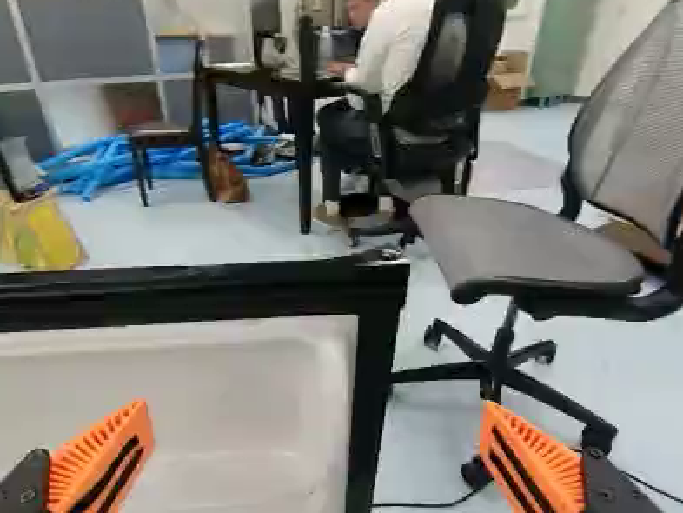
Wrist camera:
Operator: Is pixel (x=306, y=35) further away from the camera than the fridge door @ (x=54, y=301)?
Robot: yes
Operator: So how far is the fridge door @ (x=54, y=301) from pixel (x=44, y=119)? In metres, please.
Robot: 3.492 m
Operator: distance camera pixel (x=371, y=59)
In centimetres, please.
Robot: 178.5 cm
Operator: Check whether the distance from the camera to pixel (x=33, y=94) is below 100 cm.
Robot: no
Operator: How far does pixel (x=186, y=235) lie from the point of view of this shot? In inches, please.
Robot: 91.9 in
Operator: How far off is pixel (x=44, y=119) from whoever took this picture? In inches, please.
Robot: 117.1 in
